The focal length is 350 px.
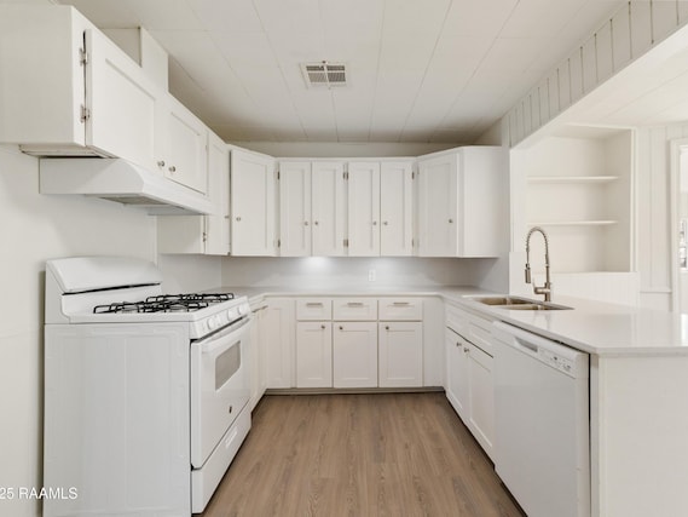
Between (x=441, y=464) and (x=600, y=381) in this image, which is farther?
(x=441, y=464)

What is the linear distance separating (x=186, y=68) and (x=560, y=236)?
3.43 meters

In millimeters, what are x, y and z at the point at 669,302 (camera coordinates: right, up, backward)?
(3044, -407, -3153)

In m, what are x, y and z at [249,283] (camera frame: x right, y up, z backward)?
(-1.03, -0.28, -3.91)

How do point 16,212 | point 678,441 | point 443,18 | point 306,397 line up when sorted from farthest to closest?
point 306,397
point 443,18
point 16,212
point 678,441

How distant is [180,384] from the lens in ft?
5.51

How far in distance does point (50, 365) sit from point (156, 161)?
3.64 ft

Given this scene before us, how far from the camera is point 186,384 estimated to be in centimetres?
169

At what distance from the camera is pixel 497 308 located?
2158 millimetres

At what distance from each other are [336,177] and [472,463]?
8.75 feet

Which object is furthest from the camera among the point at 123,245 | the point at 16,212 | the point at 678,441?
the point at 123,245

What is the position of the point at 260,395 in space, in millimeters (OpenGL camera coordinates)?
(-723, -1196, -3093)

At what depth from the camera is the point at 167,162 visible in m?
2.12

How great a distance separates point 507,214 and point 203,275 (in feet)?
9.44

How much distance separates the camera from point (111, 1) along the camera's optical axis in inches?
69.2

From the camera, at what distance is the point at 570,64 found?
2.11 metres

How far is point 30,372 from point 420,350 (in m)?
2.69

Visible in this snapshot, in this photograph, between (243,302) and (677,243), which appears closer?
(243,302)

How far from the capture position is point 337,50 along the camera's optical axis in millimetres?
2134

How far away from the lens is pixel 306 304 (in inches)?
129

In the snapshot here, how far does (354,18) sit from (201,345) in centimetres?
185

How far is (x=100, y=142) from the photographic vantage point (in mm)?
1510

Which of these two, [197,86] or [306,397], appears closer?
[197,86]
